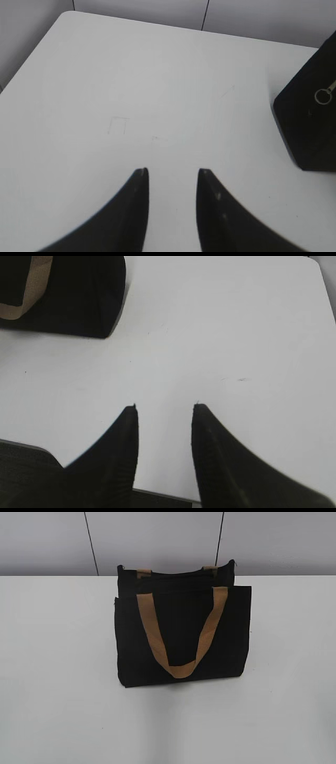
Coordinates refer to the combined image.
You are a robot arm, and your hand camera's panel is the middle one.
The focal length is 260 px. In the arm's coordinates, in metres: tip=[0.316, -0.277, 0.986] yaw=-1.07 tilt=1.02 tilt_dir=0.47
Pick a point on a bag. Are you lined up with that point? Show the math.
Bag: at (79, 295)
Going straight down, the gripper lands at: (153, 497)
Offset right in the image ≈ -0.108 m
Offset up in the image ≈ 0.244 m
Image right, in the arm's axes = (cos(yaw), sin(yaw)) = (cos(-1.07), sin(-1.07)) = (0.480, -0.877)
Image up, in the arm's axes = (-sin(yaw), cos(yaw)) = (0.877, 0.480)
Move = offset right * image right + offset up * image up = -0.108 * (0.480, -0.877) + 0.244 * (0.877, 0.480) = (0.162, 0.212) m
New position = tip + move = (0.316, -0.277) + (0.162, 0.212) = (0.478, -0.065) m
Distance to move = sqrt(0.162^2 + 0.212^2) = 0.267 m
Lined up (within 0.02 m)? 0.267 >= 0.02, so no
